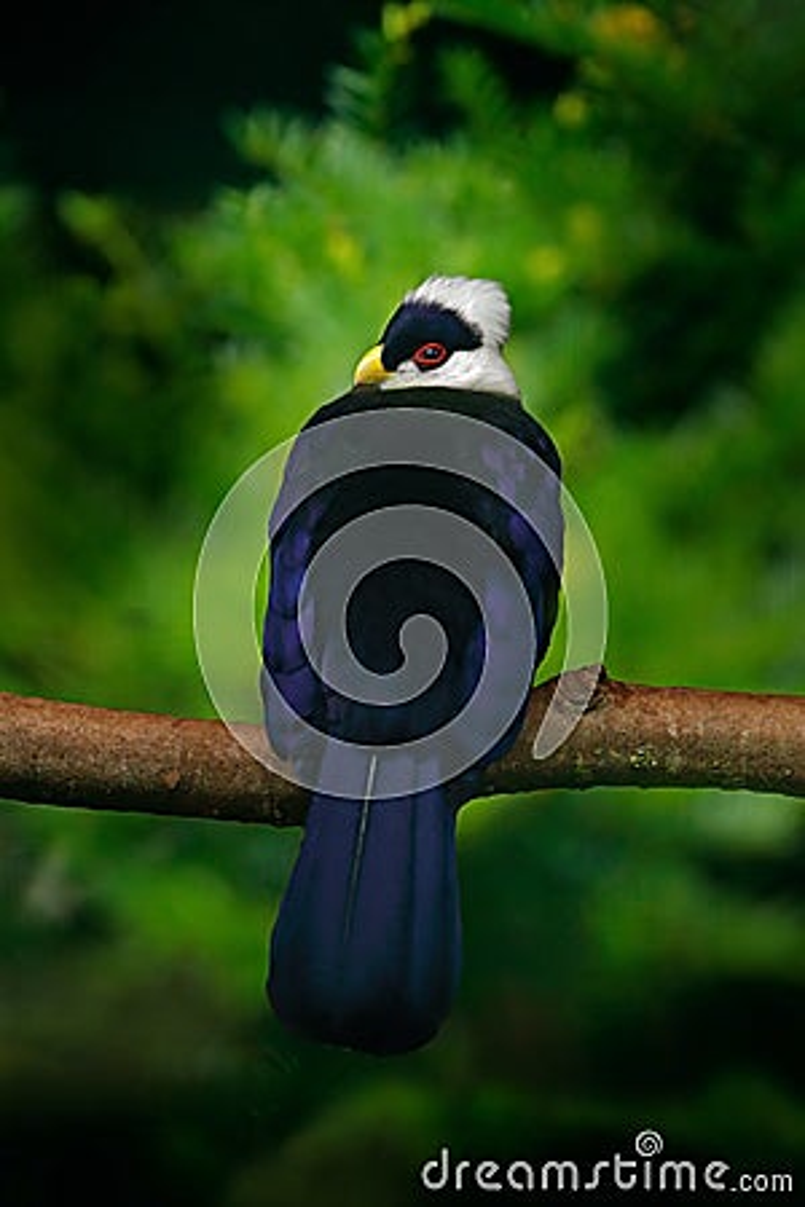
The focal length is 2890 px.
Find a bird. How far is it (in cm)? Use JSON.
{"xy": [406, 835], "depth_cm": 142.5}
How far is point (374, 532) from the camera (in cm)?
150.4
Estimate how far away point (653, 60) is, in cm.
211.9
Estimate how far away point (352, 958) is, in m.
1.417
